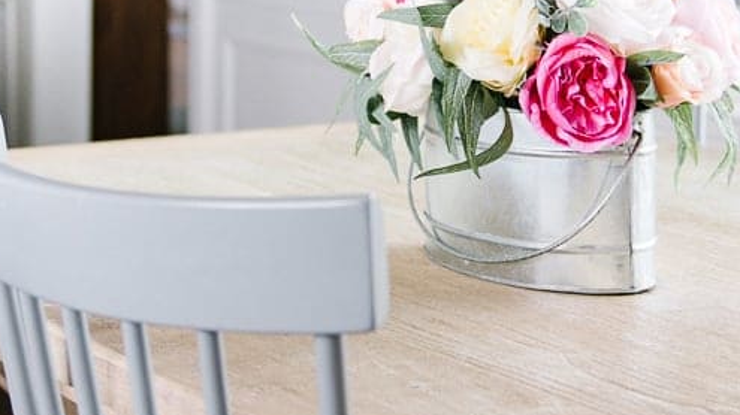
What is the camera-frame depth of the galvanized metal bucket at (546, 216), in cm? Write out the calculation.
Opposite edges: (409, 205), (655, 205)
Actual size parallel to the image plane ≈ 20.8 cm
Apparent size = 655 - 409 = 246 px
Focal length ≈ 2040 px
Depth = focal length × actual size / apparent size = 2040 × 20.8 / 246 = 172.5 cm
